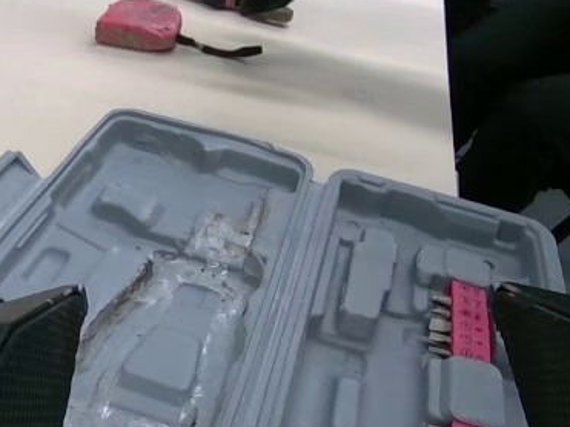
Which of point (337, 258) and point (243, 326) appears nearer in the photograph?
point (243, 326)

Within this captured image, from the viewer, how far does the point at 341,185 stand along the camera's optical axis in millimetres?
323

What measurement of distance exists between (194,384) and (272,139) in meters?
0.196

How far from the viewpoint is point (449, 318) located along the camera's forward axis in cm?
26.7

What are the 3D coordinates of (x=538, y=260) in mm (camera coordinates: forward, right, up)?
(306, 127, -24)

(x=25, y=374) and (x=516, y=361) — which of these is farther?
(x=516, y=361)

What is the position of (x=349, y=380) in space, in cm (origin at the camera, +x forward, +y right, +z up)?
(23.3, 2.5, -6.6)

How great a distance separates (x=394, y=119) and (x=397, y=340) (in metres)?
0.216

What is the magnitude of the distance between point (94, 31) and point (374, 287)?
0.320 meters

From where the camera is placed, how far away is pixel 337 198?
0.313 m

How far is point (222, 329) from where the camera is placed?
0.248m

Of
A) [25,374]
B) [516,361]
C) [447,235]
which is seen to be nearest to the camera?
[25,374]

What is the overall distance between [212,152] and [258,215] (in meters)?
0.053

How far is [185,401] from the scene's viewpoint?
21.8 centimetres

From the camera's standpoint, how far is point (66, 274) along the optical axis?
0.250m

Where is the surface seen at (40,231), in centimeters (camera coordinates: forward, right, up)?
(26.6, -11.2, -0.8)

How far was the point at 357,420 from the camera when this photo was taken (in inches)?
8.68

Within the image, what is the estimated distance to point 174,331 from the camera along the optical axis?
242 mm

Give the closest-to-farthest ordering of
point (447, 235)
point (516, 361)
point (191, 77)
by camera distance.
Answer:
point (516, 361), point (447, 235), point (191, 77)

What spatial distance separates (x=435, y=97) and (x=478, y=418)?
1.000ft

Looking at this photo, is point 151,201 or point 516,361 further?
point 151,201

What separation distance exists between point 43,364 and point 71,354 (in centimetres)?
1.2

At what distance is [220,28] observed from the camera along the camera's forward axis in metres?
0.502
